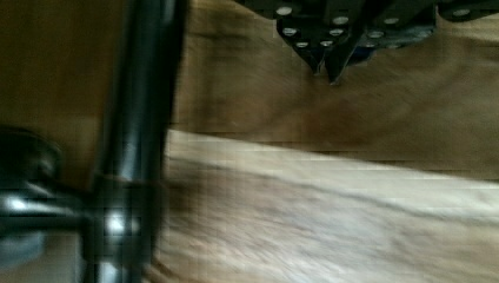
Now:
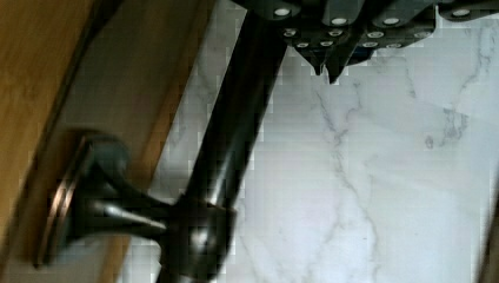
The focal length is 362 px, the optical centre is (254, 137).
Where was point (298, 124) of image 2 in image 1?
out of view
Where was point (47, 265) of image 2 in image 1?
out of view
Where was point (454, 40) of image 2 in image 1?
out of view
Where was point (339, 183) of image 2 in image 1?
out of view
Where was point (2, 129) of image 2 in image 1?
out of view
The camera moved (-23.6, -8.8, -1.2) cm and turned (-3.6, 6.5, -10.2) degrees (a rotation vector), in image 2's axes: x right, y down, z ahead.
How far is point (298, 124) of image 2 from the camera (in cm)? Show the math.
Same point in image 1: out of view, so can't triangulate
Depth by eye ~ 22.0 cm
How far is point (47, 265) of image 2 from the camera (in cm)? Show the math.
Same point in image 1: out of view, so can't triangulate
Depth by eye ~ 11.9 cm
